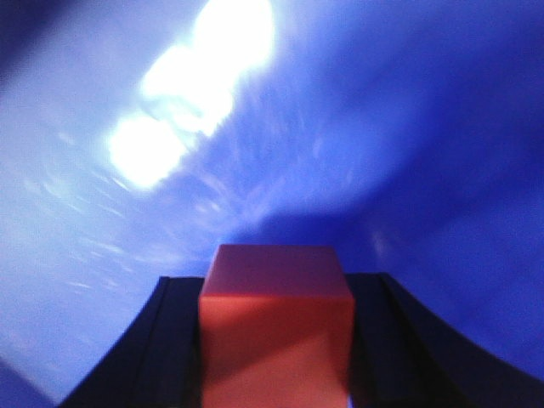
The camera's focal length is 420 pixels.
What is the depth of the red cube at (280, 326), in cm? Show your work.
True size ≈ 3.3 cm
Opposite edges: (200, 326), (352, 326)
Size in the image = 352 − 200 = 152 px
Depth = focal length × true size / size in the image = 420 × 3.3 / 152 = 9.1 cm
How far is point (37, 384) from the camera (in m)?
0.166
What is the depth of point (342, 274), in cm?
10.2
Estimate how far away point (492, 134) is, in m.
0.133
